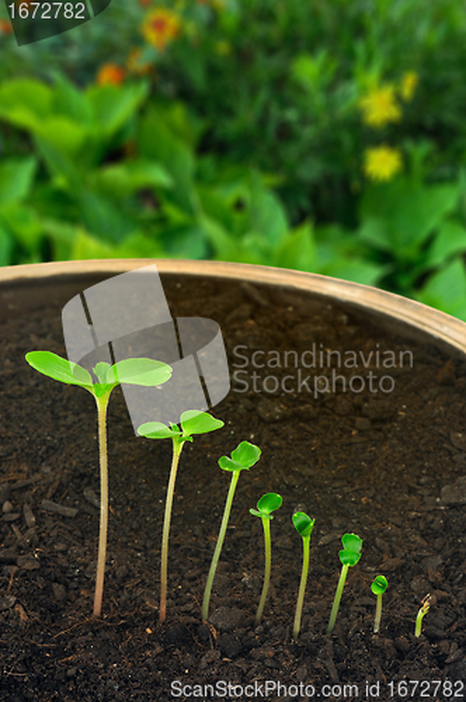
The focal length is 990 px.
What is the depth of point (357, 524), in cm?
27.1
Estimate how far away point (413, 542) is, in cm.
26.7
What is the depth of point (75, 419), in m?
0.298
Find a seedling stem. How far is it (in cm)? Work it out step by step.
Pixel: (177, 438)
Edges: (160, 621), (183, 413)
Size in pixels = √((183 - 160)² + (621 - 413)²) = 209 px
True size ≈ 5.0 cm
Distance = focal length · true size / size in pixels = 990 · 5.0 / 209 = 23.7 cm
